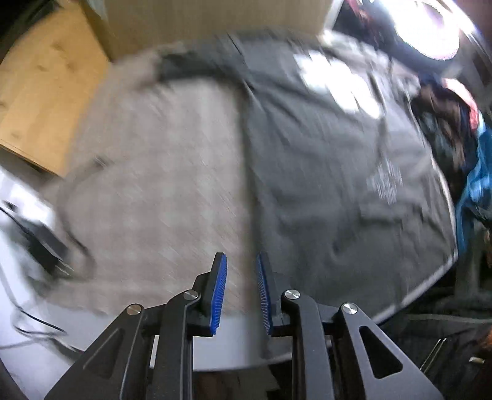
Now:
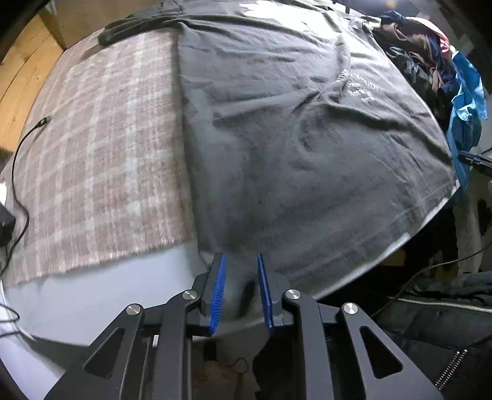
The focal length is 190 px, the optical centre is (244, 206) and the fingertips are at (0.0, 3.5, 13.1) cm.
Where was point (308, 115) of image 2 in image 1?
[345, 227]
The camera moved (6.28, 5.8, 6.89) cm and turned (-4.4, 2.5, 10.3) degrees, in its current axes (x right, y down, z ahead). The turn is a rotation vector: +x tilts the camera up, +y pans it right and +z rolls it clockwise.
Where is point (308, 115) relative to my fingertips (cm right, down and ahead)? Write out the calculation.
In image 1: (345, 227)
Lens distortion: too large to triangulate
Depth by eye ≈ 15.7 cm
Right of the camera ≈ 6.0 cm
Down from the camera ≈ -8.6 cm
Offset = (right, down, depth) − fingertips = (6.0, -8.6, 15.7) − (0.0, 3.5, 13.1) = (6.0, -12.1, 2.6) cm
Between the fingers? no
